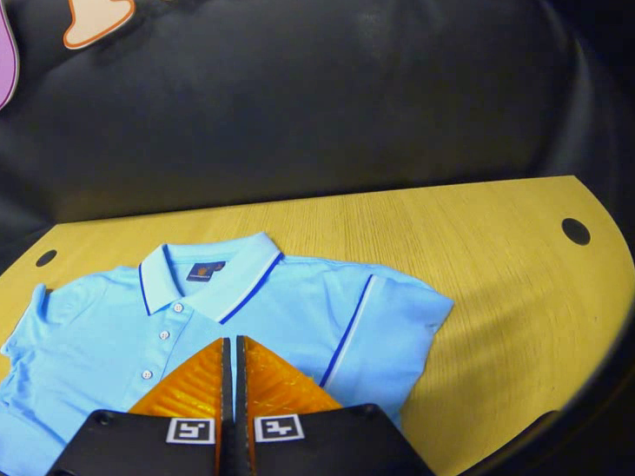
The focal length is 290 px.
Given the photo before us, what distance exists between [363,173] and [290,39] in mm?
220

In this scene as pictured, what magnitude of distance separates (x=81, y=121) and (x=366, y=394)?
1.620 feet

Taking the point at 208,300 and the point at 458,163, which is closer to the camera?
the point at 208,300

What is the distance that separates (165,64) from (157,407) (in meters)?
0.37

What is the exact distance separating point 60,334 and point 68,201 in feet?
1.04

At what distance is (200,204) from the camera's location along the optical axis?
405 millimetres

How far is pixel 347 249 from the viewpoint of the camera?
31.3 cm

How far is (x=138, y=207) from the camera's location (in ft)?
1.30

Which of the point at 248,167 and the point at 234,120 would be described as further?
the point at 248,167

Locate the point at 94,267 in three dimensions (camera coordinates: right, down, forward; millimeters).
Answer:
(-319, 57, 309)

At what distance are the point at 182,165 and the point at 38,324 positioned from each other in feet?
1.09

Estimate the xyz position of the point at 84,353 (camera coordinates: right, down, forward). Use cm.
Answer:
(-22.5, 14.7, 18.9)

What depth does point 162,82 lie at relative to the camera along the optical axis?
0.824ft

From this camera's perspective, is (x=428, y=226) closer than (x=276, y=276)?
No

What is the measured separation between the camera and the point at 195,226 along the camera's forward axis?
38.1 cm

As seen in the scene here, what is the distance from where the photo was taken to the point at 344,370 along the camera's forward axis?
18.5 centimetres

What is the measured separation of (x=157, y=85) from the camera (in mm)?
252

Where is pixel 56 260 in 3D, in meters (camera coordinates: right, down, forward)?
(-0.434, 0.055, 0.318)

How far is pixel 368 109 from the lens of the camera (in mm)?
309

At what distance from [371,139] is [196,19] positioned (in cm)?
27.6

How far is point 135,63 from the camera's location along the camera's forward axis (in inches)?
8.75
